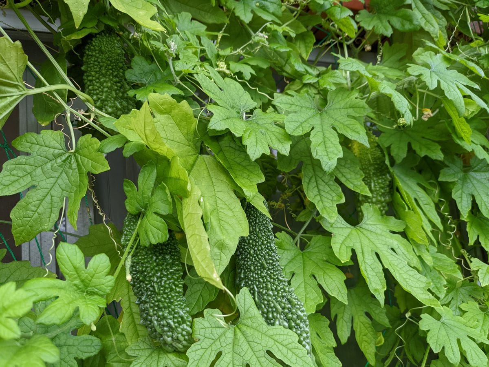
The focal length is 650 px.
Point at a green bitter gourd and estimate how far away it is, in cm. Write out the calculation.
Position in the image: (268, 278)
Edges: (245, 207), (309, 354)
Apparent size = sqrt((309 - 245)^2 + (354 - 207)^2) = 160 px
True size ≈ 18.6 cm
Distance from the camera = focal length * true size / apparent size = 650 * 18.6 / 160 = 75.6 cm
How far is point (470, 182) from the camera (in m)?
0.993
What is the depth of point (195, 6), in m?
0.954
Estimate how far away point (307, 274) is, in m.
0.824
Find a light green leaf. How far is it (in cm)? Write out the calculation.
Position in the image: (382, 248)
Edges: (338, 215), (439, 305)
Apparent size = sqrt((439 - 338)^2 + (305 - 215)^2) = 135 px
True size ≈ 17.8 cm
Distance from the camera = focal length * true size / apparent size = 650 * 17.8 / 135 = 85.7 cm
